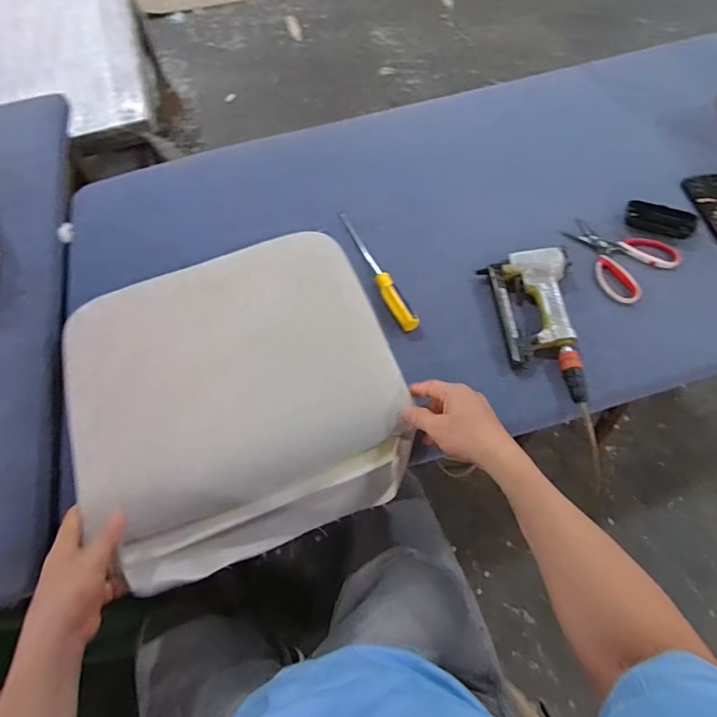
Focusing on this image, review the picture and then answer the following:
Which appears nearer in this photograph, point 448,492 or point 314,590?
point 314,590

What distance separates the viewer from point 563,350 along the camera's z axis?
25.26 inches

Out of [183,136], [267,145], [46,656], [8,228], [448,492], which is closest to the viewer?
[46,656]

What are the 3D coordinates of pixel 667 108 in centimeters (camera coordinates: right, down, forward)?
(62.1, -50.2, 88.1)

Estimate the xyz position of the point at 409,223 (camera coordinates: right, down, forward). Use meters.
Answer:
(0.093, -0.248, 0.804)

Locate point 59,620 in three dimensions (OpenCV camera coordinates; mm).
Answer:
(-280, 245, 411)

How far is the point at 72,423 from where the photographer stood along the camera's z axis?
58.5 cm

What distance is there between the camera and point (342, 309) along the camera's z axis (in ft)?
2.109

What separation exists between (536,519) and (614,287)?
0.445 metres

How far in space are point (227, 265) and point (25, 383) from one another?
0.347 metres

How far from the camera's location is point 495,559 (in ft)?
3.903

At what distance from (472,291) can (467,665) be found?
0.505m

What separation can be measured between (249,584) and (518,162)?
116.4cm

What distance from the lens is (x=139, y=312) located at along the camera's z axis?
0.650 metres

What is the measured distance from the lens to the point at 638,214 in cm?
75.8

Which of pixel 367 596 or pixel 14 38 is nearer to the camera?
pixel 367 596

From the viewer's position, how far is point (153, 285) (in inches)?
26.50

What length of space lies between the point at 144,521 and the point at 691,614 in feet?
4.307

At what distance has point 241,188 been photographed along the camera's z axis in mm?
906

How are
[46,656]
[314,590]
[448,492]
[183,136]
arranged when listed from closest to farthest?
[46,656], [314,590], [448,492], [183,136]

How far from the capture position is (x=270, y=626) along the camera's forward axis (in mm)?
1045

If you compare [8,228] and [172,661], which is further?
[8,228]

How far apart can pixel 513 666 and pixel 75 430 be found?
1126mm
